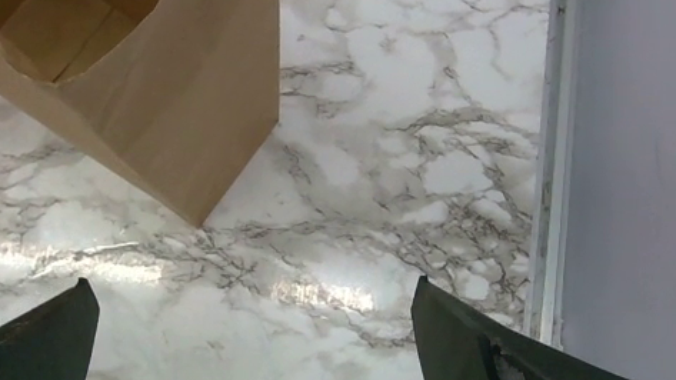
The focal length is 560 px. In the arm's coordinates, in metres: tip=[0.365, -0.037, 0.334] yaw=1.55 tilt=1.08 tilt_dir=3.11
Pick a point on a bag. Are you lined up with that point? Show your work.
Bag: pixel (110, 3)
Spot straight below the gripper: (266, 330)
Gap right in the image ≈ -0.136 m
Gap up in the image ≈ 0.291 m
Image right, in the arm's axes = (cos(yaw), sin(yaw)) = (cos(1.55), sin(1.55)) = (0.021, 1.000)
Image up, in the arm's axes = (-sin(yaw), cos(yaw)) = (-1.000, 0.021)
Move = gap right * image right + gap up * image up = -0.136 * (0.021, 1.000) + 0.291 * (-1.000, 0.021) = (-0.294, -0.130) m
New position = tip + move = (0.365, -0.037) + (-0.294, -0.130) = (0.071, -0.167) m
Distance to move = sqrt((-0.294)^2 + (-0.130)^2) = 0.321 m
Lined up (within 0.02 m)? 0.321 >= 0.02, so no
